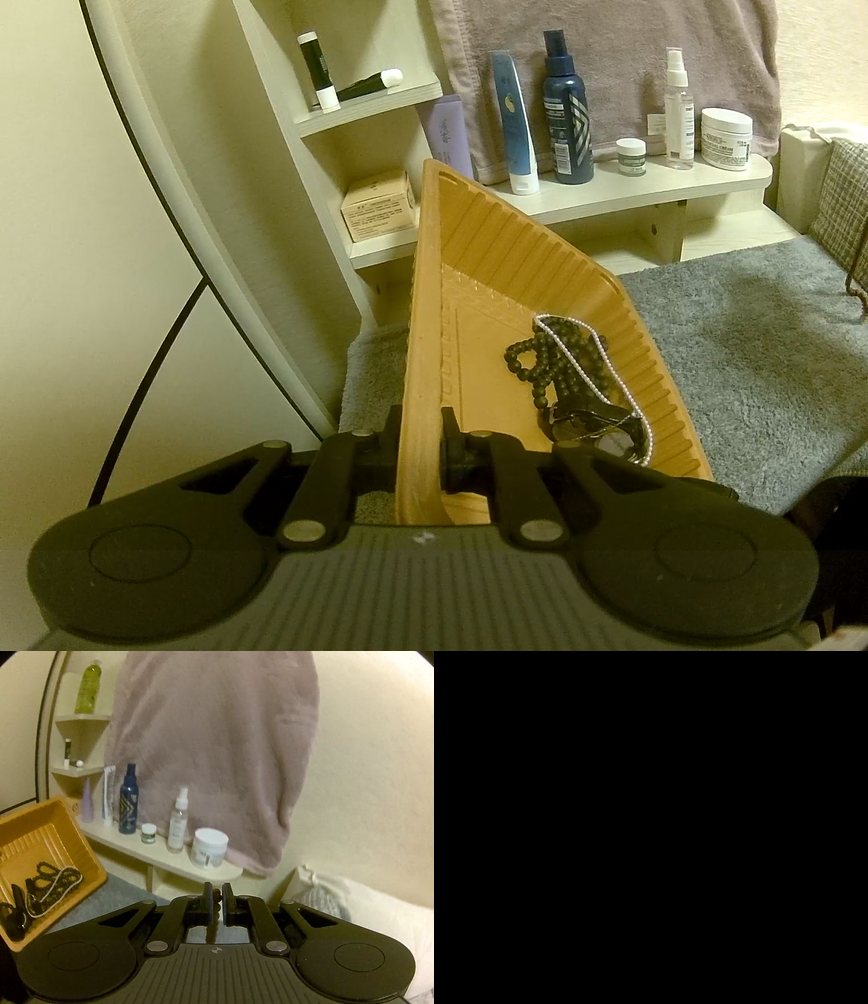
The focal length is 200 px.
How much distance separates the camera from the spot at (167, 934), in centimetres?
6.3 centimeters
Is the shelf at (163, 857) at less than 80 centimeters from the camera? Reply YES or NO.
YES
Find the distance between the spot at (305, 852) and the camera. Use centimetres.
42.0 centimeters
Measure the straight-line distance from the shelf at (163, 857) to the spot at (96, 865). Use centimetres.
15.4 centimeters
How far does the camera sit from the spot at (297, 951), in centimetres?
5.3 centimeters
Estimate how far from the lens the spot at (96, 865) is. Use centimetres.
37.6 centimeters
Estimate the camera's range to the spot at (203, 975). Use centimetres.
4.5 centimeters
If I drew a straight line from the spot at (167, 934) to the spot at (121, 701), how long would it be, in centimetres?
47.3 centimeters
